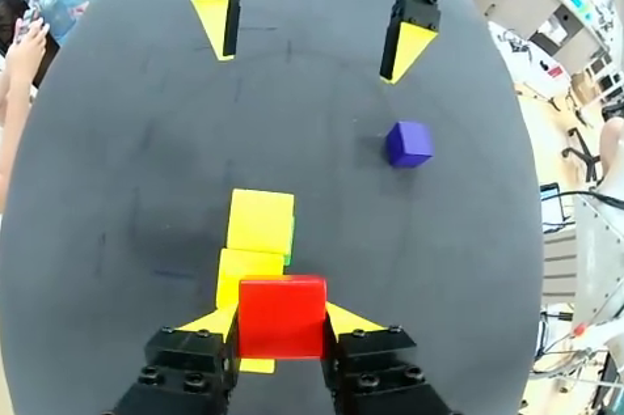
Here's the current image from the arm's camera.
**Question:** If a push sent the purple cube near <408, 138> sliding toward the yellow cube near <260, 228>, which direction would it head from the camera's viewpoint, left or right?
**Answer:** left

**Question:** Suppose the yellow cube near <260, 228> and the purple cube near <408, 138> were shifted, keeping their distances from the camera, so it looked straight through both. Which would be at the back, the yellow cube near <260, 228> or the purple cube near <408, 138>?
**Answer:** the purple cube

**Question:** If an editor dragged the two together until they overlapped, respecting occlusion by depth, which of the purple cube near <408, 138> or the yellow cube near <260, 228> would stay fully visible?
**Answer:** the yellow cube

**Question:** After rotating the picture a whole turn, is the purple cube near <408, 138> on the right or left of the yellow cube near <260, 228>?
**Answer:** right

